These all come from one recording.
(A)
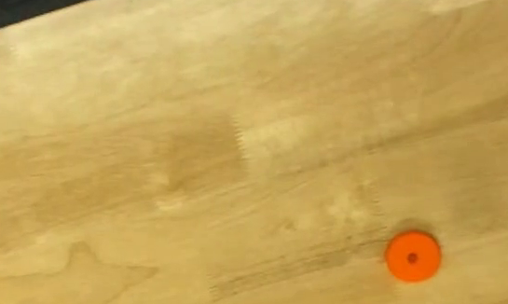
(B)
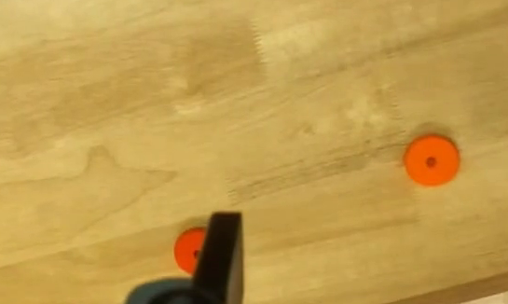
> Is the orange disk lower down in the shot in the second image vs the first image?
no
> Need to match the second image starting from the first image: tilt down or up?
down
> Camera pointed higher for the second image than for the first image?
no
